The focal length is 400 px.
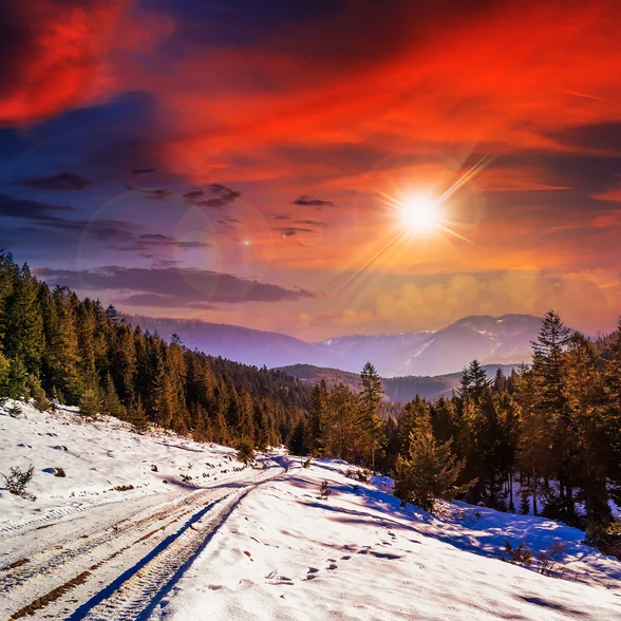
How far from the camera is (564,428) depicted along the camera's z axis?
98.6ft

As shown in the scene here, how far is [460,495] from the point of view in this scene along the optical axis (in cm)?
4702

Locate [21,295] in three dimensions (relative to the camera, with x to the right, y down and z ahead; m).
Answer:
(-37.62, -1.96, 52.69)

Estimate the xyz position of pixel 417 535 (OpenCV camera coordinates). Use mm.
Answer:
(4535, 9548, 17109)

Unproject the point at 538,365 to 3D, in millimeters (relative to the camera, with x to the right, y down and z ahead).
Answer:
(18092, 4430, 32065)

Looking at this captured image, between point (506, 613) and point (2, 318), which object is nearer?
point (506, 613)

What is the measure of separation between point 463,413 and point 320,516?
3297 cm

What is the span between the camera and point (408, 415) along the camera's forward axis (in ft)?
188

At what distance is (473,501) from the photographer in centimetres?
4308

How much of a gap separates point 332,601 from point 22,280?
2652 inches

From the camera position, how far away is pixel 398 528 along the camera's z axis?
17674 millimetres

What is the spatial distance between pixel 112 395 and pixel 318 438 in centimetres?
3129

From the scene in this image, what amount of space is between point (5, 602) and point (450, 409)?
53.8m

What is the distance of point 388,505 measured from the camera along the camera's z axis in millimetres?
23211

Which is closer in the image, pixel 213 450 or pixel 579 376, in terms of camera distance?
pixel 579 376

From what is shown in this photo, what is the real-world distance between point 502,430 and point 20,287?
6162 centimetres

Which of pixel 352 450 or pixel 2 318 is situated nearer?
pixel 2 318

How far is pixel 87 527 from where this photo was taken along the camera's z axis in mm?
11679

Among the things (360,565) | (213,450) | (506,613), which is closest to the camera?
(506,613)

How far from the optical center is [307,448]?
75.7 meters

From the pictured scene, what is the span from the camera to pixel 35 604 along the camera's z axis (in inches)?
243

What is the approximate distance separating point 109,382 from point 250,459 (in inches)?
1218

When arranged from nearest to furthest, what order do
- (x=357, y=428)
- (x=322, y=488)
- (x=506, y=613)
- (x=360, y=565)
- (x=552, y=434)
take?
(x=506, y=613)
(x=360, y=565)
(x=322, y=488)
(x=552, y=434)
(x=357, y=428)
